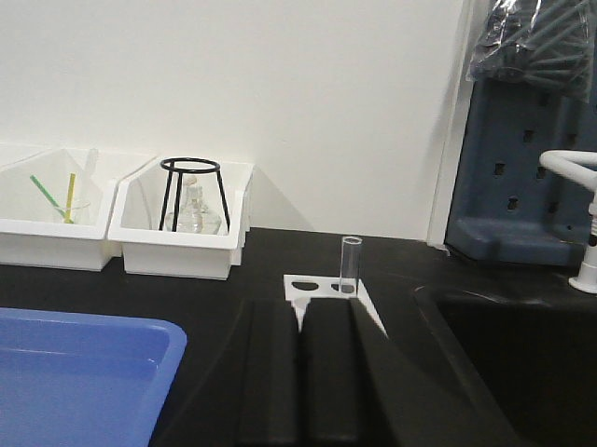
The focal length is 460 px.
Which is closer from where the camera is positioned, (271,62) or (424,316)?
(424,316)

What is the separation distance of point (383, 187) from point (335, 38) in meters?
0.254

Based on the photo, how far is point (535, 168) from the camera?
753 millimetres

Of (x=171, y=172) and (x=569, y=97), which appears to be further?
(x=569, y=97)

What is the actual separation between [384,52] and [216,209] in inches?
14.01

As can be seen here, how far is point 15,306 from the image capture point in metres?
0.496

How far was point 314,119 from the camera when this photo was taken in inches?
29.53

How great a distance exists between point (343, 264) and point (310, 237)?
404 mm

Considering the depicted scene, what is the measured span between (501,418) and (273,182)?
493 millimetres

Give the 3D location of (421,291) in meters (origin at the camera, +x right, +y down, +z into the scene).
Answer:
(0.164, 0.109, 0.617)

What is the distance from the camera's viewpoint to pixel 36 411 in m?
0.357

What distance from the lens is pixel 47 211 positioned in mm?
680

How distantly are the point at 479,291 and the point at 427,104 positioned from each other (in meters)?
0.305

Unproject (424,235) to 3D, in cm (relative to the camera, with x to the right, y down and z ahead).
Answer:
(22.3, 4.4, 81.2)

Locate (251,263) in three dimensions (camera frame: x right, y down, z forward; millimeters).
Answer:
(-65, 75, 652)

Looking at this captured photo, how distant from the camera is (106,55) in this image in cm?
71.4

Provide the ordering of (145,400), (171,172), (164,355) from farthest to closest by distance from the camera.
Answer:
(171,172), (164,355), (145,400)

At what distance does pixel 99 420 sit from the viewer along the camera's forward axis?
1.160 feet

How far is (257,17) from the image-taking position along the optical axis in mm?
704

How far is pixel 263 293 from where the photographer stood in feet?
1.879

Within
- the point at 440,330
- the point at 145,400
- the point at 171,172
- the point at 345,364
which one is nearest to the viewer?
the point at 345,364

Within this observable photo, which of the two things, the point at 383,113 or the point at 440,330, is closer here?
the point at 440,330

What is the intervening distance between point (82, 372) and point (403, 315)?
346mm
